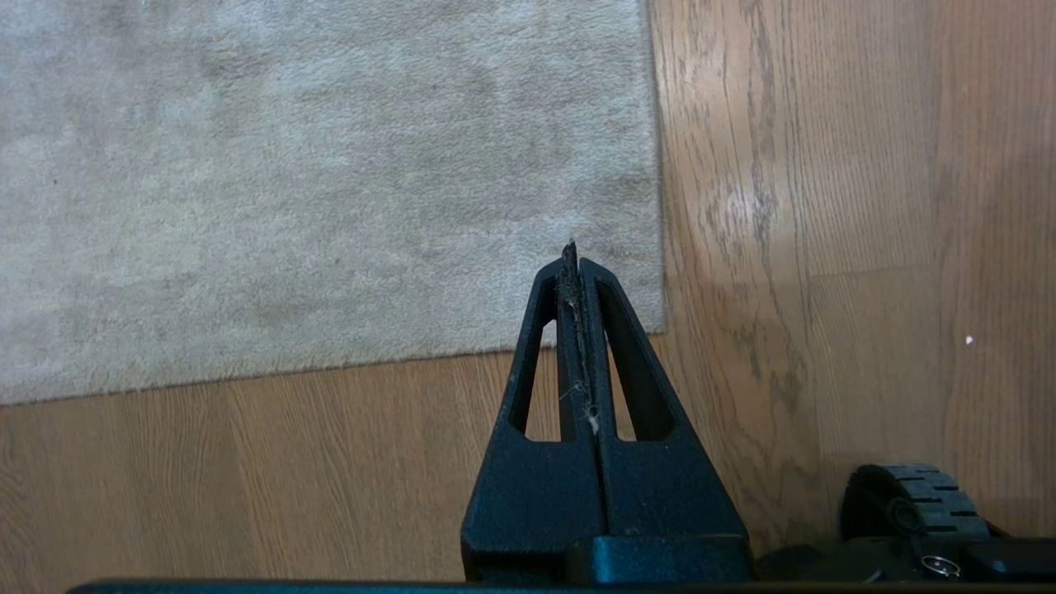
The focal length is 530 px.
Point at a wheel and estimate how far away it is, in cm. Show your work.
Pixel: (903, 500)
Edges: (843, 502), (971, 500)
Size in the image = √((971 − 843)² + (502 − 500)²) = 128 px
Physical size ≈ 11.8 cm
Depth = focal length × physical size ÷ size in the image = 530 × 11.8 ÷ 128 = 48.9 cm
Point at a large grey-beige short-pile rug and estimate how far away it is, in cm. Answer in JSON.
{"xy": [306, 174], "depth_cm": 55.3}
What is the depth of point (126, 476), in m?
0.62
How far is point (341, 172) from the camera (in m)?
0.55
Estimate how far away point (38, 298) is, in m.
0.59
